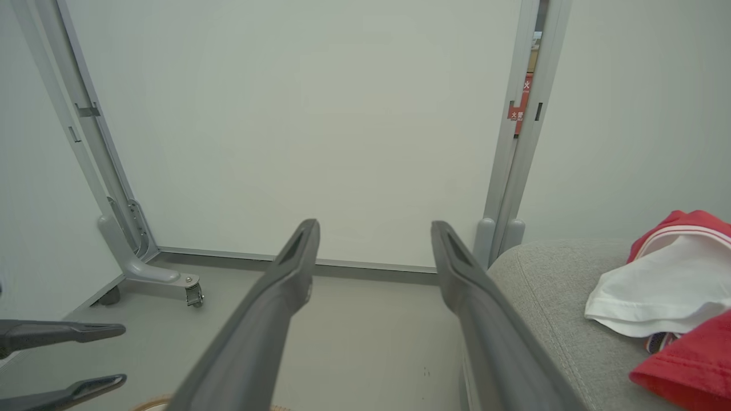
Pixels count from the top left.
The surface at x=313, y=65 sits 0.575 metres from the camera.
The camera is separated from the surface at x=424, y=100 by 0.577 metres.
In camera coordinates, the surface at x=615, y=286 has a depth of 0.254 metres.
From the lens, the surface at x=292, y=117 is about 0.628 metres away.
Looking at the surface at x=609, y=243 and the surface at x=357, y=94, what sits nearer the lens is the surface at x=609, y=243.
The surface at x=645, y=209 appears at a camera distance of 0.607 metres.
